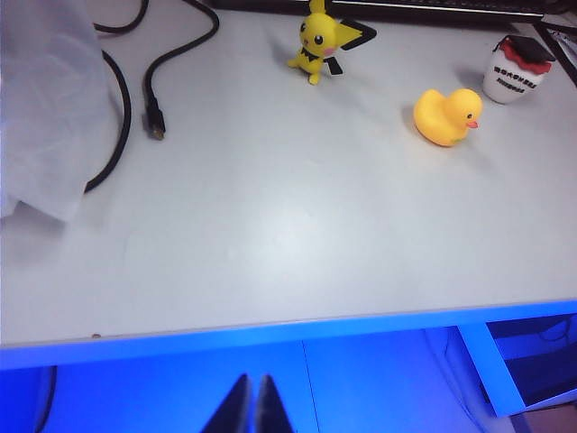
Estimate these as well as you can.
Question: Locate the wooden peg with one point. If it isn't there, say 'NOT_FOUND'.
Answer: NOT_FOUND

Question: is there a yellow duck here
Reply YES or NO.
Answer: YES.

